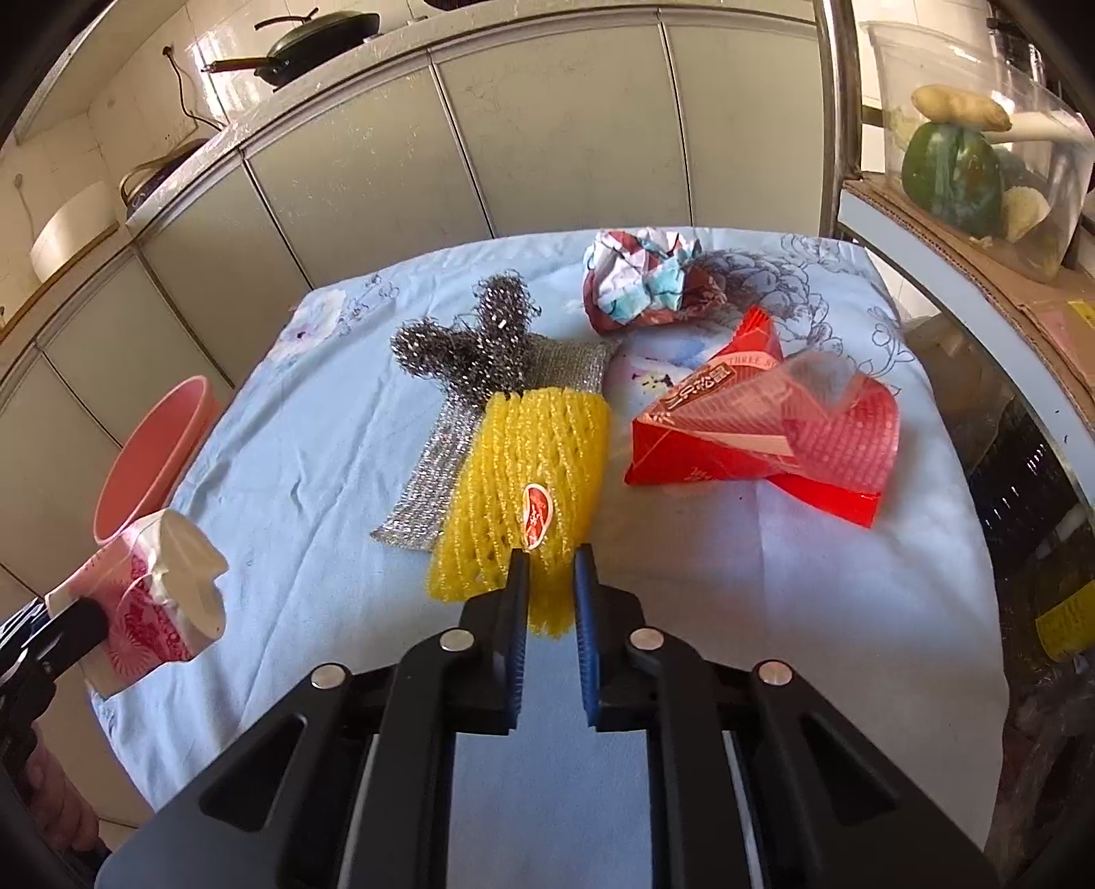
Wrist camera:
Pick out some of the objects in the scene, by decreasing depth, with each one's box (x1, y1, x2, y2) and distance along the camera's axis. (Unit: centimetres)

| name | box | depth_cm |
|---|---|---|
| crumpled wrapper | [583, 228, 727, 334] | 18.5 |
| silver mesh cloth | [371, 334, 615, 551] | 16.6 |
| red plastic snack wrapper | [625, 307, 899, 527] | 11.4 |

